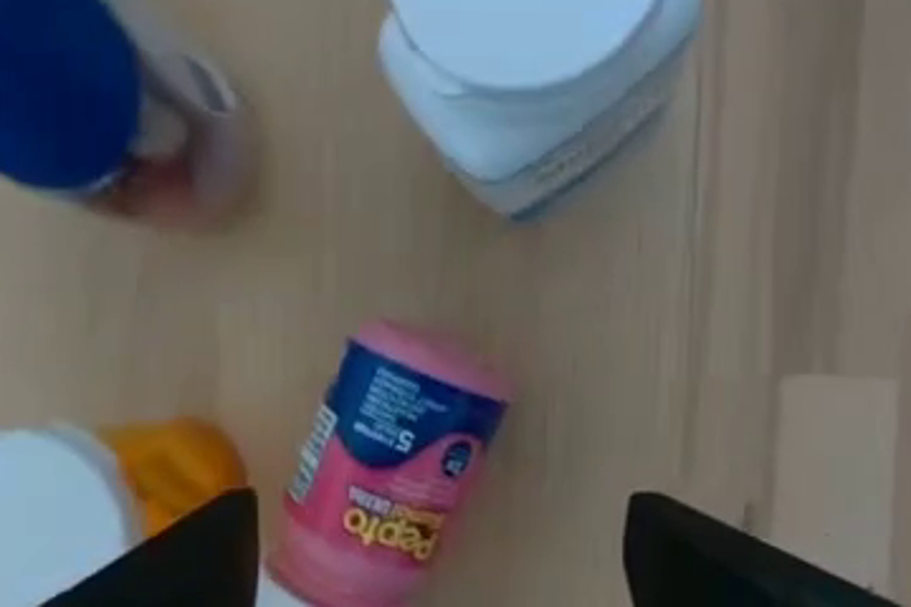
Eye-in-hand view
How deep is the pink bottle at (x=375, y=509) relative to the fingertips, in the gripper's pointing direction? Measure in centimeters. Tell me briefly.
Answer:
Something like 5.2 cm.
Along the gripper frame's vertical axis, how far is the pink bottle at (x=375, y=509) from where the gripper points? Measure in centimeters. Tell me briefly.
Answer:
It's 2.4 cm down in the gripper's frame.
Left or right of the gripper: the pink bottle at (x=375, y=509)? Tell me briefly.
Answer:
Hmm, left.
